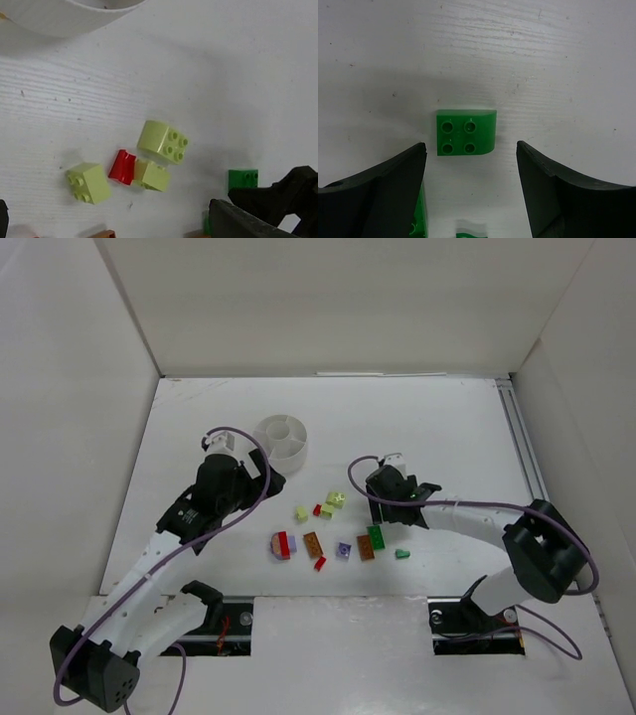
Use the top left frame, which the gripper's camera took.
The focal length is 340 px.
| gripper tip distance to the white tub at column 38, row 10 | 15.4 cm |
